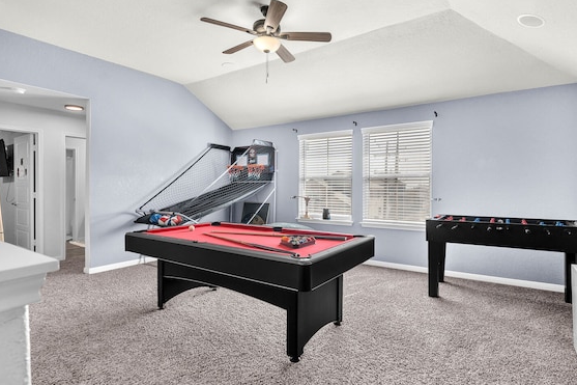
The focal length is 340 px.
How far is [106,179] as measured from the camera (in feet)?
16.1

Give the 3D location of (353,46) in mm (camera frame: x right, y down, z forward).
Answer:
(771, -1716, 3925)

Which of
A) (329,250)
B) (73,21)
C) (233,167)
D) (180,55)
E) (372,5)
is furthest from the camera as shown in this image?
(233,167)

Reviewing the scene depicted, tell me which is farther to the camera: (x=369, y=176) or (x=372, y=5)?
(x=369, y=176)

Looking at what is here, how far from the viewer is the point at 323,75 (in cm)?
462

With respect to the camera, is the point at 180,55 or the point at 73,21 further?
the point at 180,55

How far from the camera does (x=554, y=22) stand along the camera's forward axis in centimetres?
267

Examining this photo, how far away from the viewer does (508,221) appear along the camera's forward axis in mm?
3530

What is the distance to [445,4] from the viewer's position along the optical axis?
9.80 ft

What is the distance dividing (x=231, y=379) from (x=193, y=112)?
192 inches

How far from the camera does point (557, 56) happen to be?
3.25 meters

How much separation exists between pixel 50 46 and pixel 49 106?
1.30 metres

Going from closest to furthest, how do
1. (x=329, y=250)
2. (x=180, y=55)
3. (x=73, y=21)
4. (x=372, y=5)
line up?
1. (x=329, y=250)
2. (x=372, y=5)
3. (x=73, y=21)
4. (x=180, y=55)

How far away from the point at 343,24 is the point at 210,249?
8.70ft

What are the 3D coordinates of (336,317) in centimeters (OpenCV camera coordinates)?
(41, 105, 283)

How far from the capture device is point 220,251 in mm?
2307

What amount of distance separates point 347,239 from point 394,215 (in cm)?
255

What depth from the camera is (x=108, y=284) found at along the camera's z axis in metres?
4.17

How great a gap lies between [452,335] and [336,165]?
3387 mm

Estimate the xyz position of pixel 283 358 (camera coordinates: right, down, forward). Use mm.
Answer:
(-32, 1145, 2334)

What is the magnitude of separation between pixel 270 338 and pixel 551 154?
3732mm

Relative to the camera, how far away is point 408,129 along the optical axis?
483 centimetres
